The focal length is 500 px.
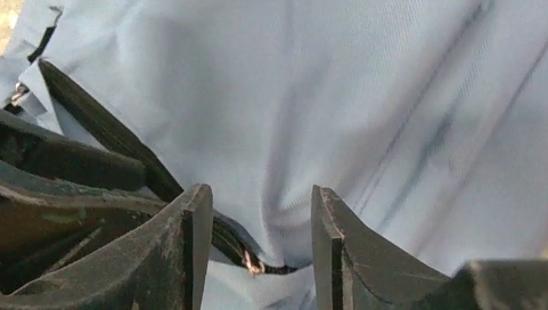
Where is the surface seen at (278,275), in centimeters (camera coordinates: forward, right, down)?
(21.0, 0.2, 5.0)

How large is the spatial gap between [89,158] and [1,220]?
2.66 inches

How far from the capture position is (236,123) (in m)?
0.222

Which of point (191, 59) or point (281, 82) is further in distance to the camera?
point (191, 59)

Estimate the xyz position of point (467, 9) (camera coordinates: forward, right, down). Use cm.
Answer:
(18.9, 7.6, -5.7)

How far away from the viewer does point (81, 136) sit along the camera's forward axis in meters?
0.273

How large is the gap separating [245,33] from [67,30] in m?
0.145

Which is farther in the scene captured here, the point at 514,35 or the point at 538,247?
the point at 538,247

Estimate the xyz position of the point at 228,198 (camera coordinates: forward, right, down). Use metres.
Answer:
(0.218, -0.020, 0.019)

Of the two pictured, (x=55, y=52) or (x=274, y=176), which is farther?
(x=55, y=52)

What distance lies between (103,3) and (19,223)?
0.162 meters

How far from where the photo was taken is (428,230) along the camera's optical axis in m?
0.214

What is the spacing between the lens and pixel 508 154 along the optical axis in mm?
211

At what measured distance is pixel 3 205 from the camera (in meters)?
0.165

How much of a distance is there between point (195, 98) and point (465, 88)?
124 millimetres

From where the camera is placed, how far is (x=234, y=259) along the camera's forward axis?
0.216 metres

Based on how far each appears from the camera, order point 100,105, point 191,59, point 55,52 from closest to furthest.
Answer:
point 191,59, point 100,105, point 55,52

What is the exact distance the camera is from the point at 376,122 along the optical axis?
195mm

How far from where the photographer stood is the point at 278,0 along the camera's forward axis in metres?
0.217

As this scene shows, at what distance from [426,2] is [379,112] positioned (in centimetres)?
4.5

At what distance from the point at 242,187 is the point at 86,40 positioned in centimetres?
15.4

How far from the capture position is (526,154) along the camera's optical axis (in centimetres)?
21.0

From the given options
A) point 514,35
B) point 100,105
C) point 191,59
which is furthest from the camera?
point 100,105
